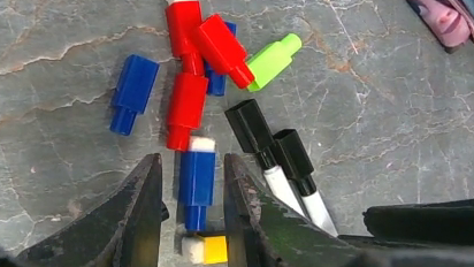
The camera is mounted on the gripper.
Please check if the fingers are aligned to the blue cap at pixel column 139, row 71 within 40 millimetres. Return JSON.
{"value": true}
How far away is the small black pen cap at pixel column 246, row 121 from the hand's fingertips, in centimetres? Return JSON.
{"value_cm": 6.3}
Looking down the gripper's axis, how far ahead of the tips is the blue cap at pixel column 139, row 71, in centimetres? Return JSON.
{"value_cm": 5.1}
